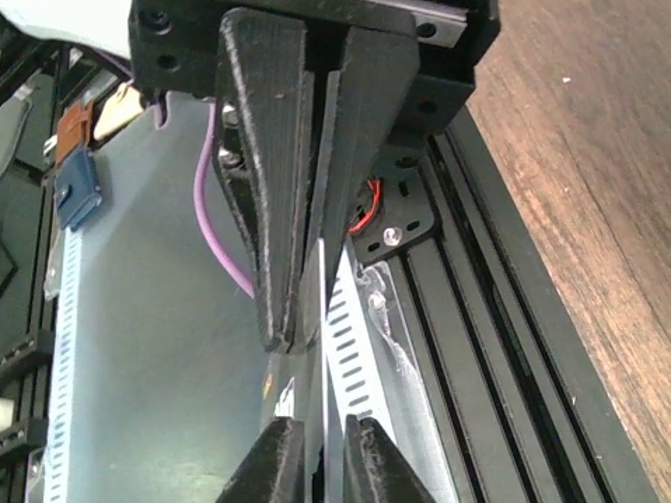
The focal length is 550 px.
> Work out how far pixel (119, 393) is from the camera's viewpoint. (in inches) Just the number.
21.8
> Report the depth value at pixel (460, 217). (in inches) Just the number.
16.2
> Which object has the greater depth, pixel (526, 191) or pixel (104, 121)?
pixel (104, 121)
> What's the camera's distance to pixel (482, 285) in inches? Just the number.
14.9
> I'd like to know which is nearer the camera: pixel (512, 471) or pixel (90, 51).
pixel (512, 471)
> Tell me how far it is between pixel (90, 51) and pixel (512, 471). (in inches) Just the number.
25.8
